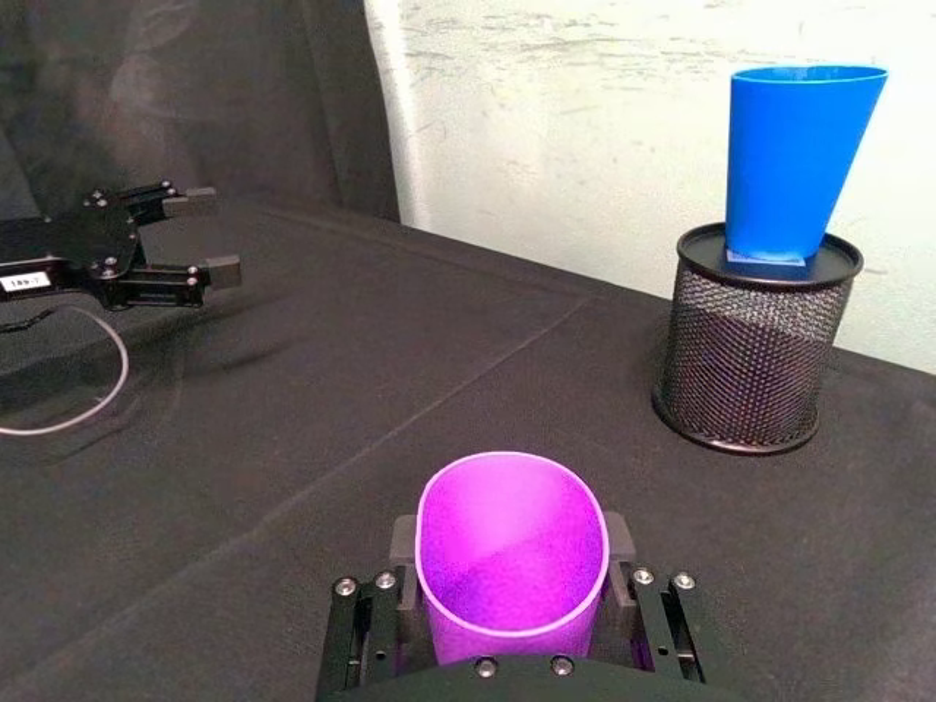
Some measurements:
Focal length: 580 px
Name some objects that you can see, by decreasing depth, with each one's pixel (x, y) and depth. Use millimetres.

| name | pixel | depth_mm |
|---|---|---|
| black mesh basket | [749, 347] | 270 |
| blue cup | [796, 133] | 242 |

